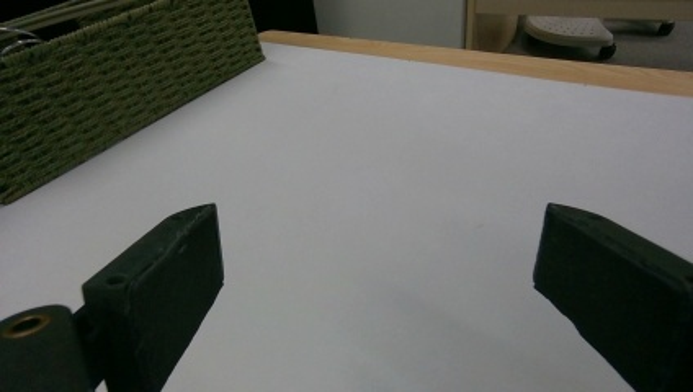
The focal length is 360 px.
(1) Which one is closer to the lens, the surface at x=36, y=105 or the surface at x=429, y=237, in this image?
1. the surface at x=429, y=237
2. the surface at x=36, y=105
Solution: 1
(2) Kindly provide the distance between the surface at x=87, y=113 and the surface at x=332, y=129.
1. 38.8 cm
2. 55.4 cm
3. 19.1 cm
4. 27.2 cm
Solution: 4
(3) What is the distance between the camera and the surface at x=332, y=129?
1. 18.7 cm
2. 36.4 cm
Solution: 2
